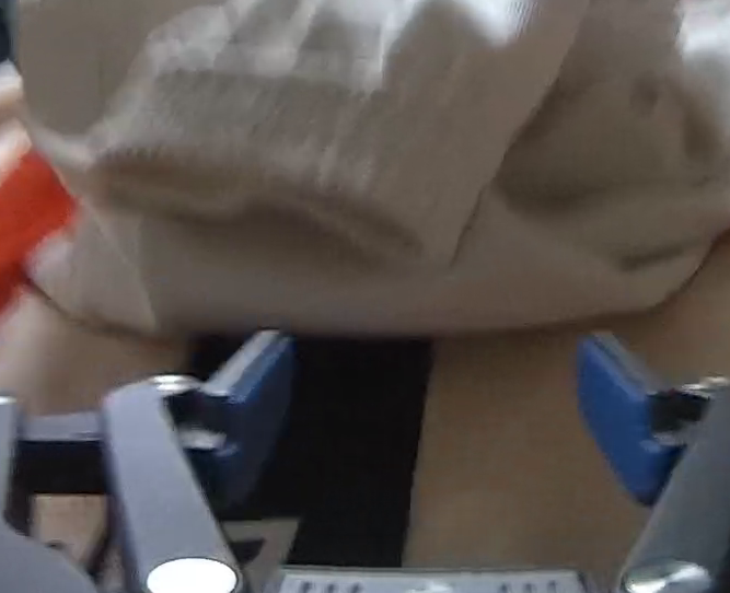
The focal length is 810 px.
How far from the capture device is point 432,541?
0.20 metres

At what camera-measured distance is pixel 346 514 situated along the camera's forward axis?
0.22m

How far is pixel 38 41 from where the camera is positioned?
31.6cm

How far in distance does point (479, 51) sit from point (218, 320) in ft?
0.41

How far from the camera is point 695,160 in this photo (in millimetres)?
287

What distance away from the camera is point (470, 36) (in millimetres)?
232

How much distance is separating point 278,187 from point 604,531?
0.13 m

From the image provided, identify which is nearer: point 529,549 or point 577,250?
point 529,549

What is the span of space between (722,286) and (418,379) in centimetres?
10.3

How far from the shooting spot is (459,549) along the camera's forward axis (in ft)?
0.66

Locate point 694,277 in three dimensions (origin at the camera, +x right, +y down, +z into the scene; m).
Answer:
(0.109, -0.004, 0.256)

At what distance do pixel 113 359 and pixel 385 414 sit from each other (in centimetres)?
11.6

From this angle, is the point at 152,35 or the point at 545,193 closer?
the point at 545,193

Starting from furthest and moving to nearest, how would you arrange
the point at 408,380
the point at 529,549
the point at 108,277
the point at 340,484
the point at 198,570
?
the point at 108,277 → the point at 408,380 → the point at 340,484 → the point at 529,549 → the point at 198,570

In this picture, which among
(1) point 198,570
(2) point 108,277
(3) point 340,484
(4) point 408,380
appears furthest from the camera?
(2) point 108,277

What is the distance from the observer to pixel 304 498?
8.88 inches

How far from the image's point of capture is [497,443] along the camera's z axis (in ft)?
0.74

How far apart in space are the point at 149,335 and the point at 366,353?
0.285 feet

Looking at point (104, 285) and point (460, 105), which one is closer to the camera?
point (460, 105)

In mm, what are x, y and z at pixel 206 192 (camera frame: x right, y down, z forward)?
(-51, -32, 256)

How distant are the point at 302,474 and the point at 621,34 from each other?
0.20 meters

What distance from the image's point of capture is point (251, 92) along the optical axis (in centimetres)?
24.3

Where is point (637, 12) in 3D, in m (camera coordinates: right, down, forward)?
(0.112, -0.115, 0.307)
